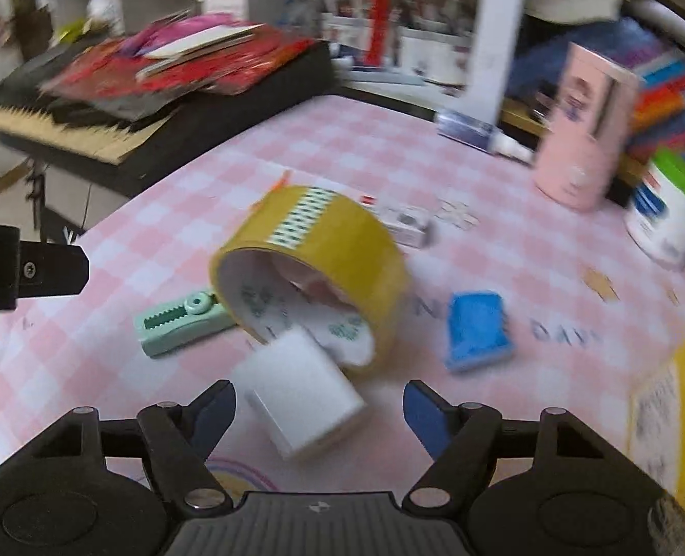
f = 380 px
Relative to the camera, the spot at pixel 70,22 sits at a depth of 0.74 m.
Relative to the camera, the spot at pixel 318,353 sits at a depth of 0.17 m.
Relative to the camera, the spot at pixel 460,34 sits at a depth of 0.52 m.
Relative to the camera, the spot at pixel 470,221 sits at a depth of 0.31 m.
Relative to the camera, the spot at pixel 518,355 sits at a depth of 0.22 m.
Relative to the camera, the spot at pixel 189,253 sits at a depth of 0.26 m.
